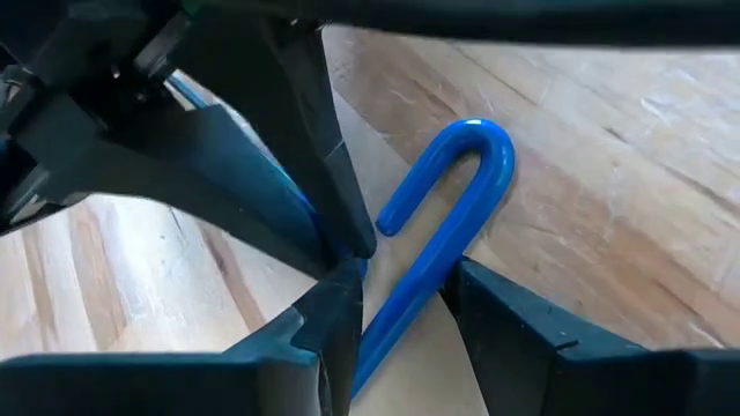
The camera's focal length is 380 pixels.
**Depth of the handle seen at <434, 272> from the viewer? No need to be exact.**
4 inches or so.

